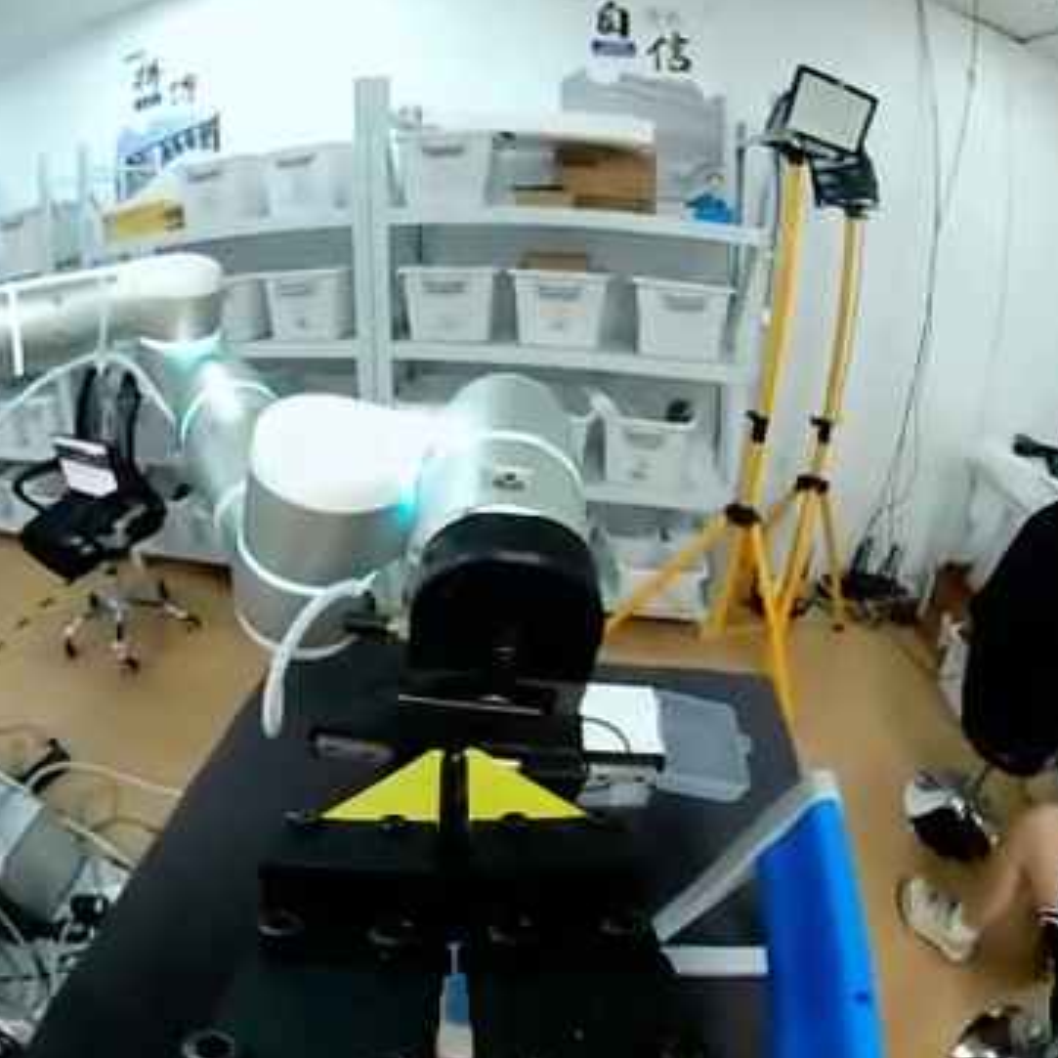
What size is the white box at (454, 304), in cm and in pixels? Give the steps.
Physical span ~ 24.4 cm
Edge pixels: (408, 304), (490, 304)
Apparent span = 490 - 408 = 82 px
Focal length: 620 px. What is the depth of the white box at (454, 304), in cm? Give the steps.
Depth = focal length * physical span / apparent span = 620 * 24.4 / 82 = 184.5 cm
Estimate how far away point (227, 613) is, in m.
2.207
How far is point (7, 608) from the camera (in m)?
2.165
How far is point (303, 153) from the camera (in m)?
1.636
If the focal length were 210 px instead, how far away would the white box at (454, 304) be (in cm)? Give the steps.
Depth = focal length * physical span / apparent span = 210 * 24.4 / 82 = 62.5 cm
